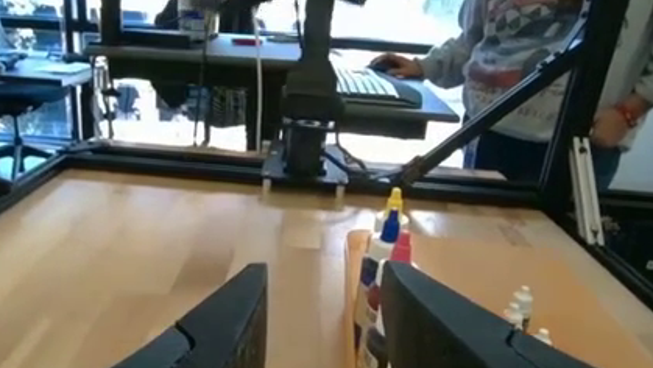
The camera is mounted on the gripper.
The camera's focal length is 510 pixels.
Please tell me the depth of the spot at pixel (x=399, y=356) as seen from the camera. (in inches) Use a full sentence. The depth of the spot at pixel (x=399, y=356) is 3.6 inches.
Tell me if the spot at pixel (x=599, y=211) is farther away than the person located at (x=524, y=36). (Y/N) N
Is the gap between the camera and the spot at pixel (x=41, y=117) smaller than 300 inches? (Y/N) Y
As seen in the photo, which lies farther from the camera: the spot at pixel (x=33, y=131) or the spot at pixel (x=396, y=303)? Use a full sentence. Comparing the spot at pixel (x=396, y=303) and the spot at pixel (x=33, y=131), the more distant object is the spot at pixel (x=33, y=131).
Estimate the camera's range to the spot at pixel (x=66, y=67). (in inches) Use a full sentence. By my estimate, the spot at pixel (x=66, y=67) is 77.1 inches from the camera.
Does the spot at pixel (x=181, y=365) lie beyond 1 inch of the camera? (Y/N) Y
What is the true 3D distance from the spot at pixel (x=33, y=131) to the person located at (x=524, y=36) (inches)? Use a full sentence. A straight line from the spot at pixel (x=33, y=131) to the person located at (x=524, y=36) would be 119.2 inches long.
